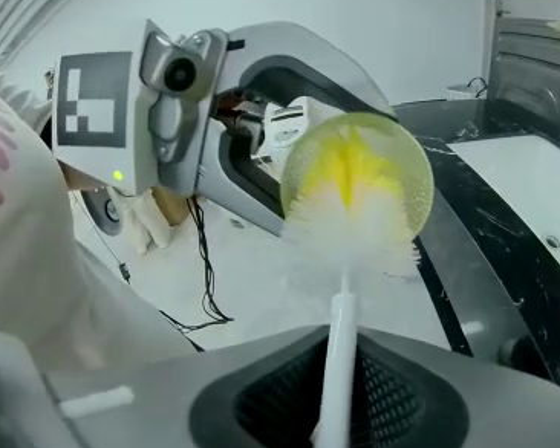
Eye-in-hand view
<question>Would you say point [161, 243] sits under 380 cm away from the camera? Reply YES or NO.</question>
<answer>YES.</answer>
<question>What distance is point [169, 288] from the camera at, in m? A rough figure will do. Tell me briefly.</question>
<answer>In this image, the depth of point [169, 288] is roughly 1.55 m.</answer>
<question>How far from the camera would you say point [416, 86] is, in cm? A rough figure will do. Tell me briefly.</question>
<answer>Looking through the camera, point [416, 86] is about 169 cm away.</answer>
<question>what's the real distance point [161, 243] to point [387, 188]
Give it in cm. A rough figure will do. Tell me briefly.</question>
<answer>Measured in 3D, the distance from point [161, 243] to point [387, 188] is 207 cm.</answer>
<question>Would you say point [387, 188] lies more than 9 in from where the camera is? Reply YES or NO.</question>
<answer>NO.</answer>
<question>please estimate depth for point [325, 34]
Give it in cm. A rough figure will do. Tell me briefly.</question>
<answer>Looking through the camera, point [325, 34] is about 160 cm away.</answer>
